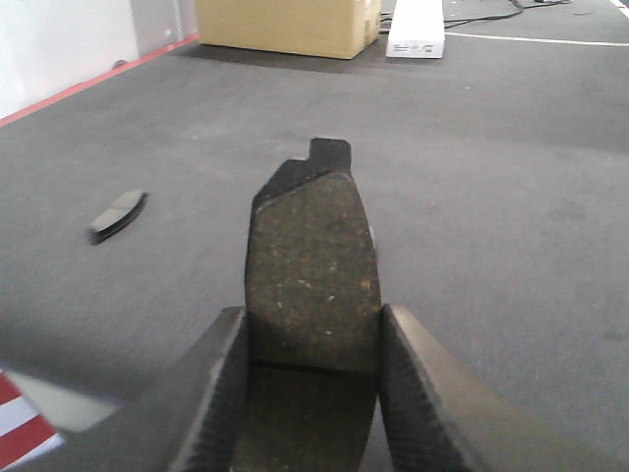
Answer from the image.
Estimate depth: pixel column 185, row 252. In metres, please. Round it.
roughly 0.58 metres

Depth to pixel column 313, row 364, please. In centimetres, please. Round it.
roughly 11 centimetres

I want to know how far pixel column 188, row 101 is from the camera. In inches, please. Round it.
roughly 40 inches

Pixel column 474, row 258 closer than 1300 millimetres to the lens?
yes

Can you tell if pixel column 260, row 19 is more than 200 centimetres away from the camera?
no

